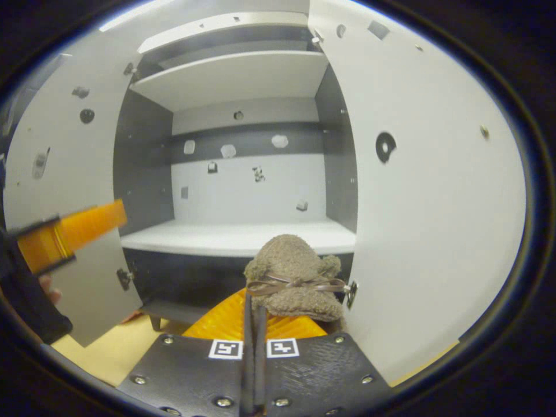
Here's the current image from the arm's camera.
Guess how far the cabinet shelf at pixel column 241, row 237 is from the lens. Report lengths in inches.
14.6 inches
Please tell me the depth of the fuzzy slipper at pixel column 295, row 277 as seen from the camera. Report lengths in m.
0.119 meters
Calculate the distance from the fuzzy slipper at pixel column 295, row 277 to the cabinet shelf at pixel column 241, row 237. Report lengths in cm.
26.7 centimeters
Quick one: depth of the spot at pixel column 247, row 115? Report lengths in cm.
51.4 centimeters
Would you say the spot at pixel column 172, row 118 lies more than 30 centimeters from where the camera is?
yep
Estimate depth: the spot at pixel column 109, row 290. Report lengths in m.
0.215 meters
